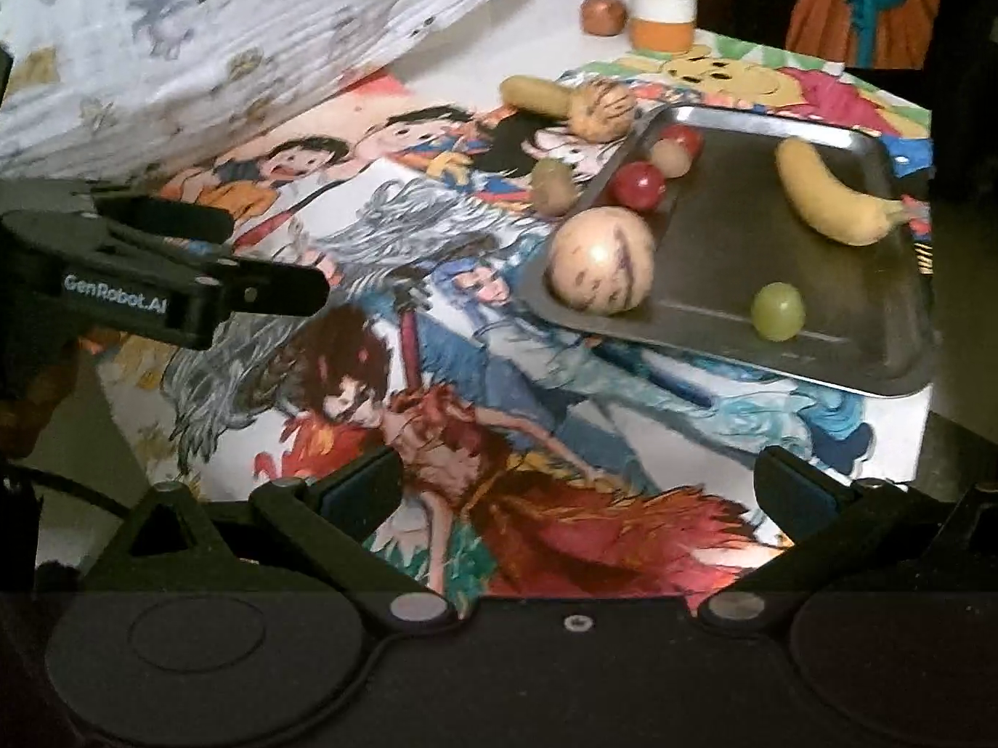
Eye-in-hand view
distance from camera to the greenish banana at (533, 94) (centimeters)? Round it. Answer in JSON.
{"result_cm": 44}

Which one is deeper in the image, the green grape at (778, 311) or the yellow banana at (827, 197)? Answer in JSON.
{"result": "yellow banana"}

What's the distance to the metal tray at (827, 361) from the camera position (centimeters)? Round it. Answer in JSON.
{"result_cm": 23}

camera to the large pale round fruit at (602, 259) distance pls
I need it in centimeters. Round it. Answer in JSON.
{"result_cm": 24}

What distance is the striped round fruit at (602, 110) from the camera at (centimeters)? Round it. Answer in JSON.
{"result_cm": 38}

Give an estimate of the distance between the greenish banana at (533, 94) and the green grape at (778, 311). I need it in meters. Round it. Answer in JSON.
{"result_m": 0.31}

